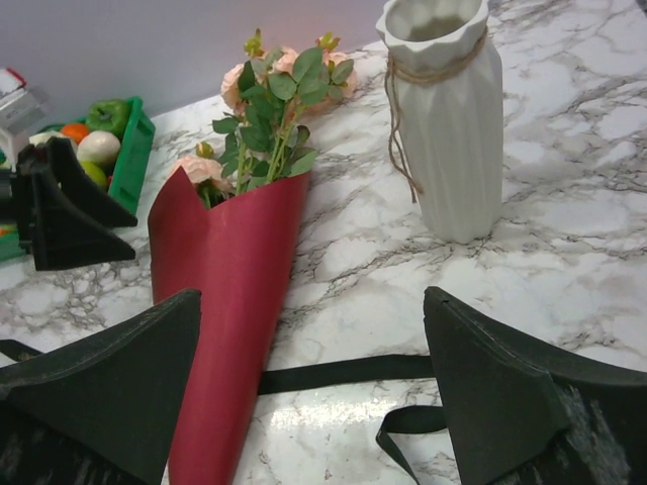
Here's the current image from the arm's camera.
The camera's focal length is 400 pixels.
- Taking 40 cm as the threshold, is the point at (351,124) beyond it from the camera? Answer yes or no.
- yes
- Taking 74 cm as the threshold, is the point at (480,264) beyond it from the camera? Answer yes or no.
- no
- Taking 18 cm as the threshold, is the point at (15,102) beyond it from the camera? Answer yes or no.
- yes
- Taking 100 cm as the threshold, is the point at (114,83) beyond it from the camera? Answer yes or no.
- no
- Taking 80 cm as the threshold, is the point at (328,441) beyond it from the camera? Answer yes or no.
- no
